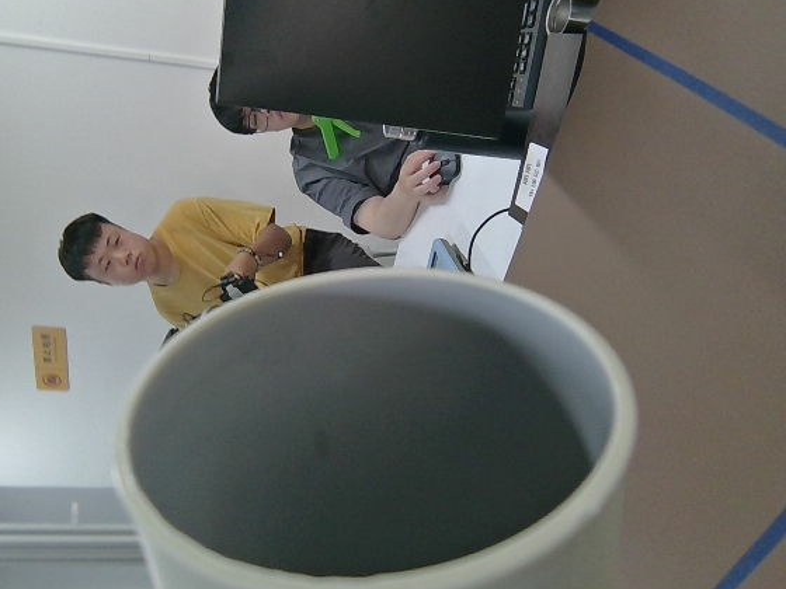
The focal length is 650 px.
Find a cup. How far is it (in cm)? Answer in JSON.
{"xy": [367, 434], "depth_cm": 14.7}
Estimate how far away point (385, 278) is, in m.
0.135
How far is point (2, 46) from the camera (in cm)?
226.0
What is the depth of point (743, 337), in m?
0.421
